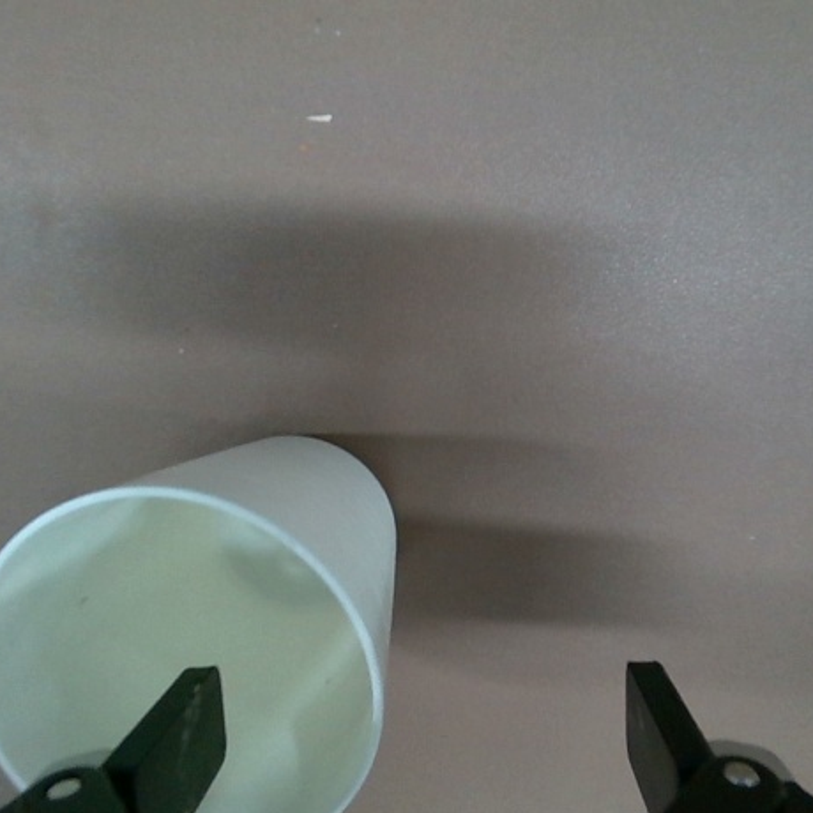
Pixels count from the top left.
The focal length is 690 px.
For alignment with the cup, how should the TCP move sideways and vertically in the tool frame (inches)? Answer: 2.2 inches left; 0.6 inches up
How far should I advance the hand so its fingertips are level with the cup (inches)? Answer: 1.6 inches
